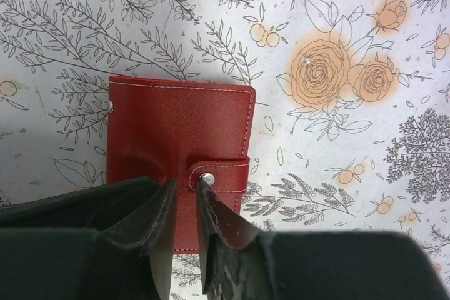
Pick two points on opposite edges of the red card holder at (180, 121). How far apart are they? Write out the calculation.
Actual size ≈ 8.0 cm
Edges: (107, 161), (248, 172)
Size in the image = √((248 − 107)² + (172 − 161)²) = 141 px
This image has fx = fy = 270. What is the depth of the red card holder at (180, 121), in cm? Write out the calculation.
Depth = focal length × actual size / size in the image = 270 × 8.0 / 141 = 15.3 cm
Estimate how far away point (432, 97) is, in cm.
18.7
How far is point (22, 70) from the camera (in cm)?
14.0
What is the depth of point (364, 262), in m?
0.03
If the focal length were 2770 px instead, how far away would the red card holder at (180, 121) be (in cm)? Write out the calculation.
Depth = focal length × actual size / size in the image = 2770 × 8.0 / 141 = 157.2 cm
